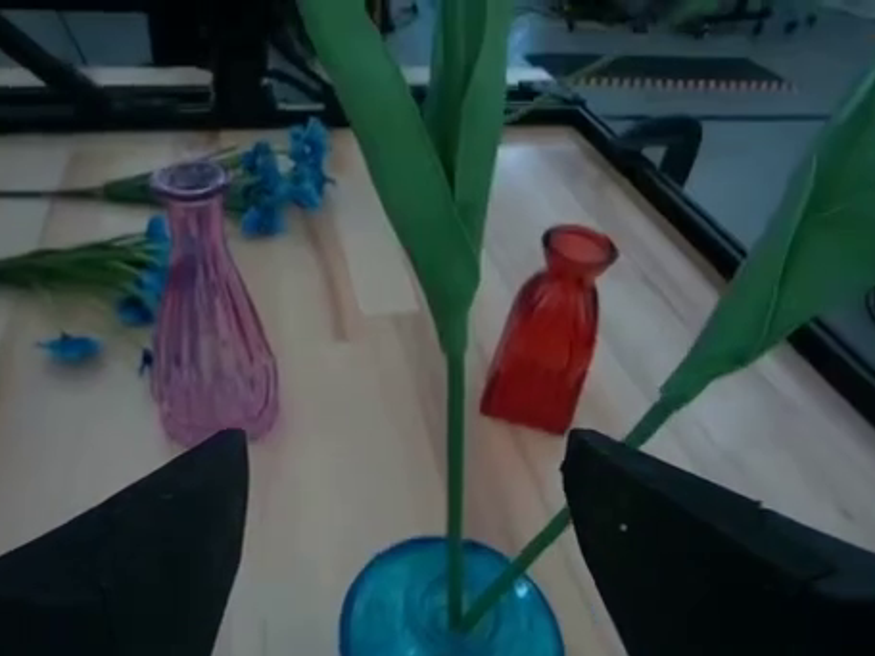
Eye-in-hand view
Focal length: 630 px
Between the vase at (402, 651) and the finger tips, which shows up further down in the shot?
The vase at (402, 651)
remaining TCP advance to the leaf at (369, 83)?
0.038 m
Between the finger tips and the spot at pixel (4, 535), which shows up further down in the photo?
The spot at pixel (4, 535)
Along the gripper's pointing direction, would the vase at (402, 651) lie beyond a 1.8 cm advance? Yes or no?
Yes
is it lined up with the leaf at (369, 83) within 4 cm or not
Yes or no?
No
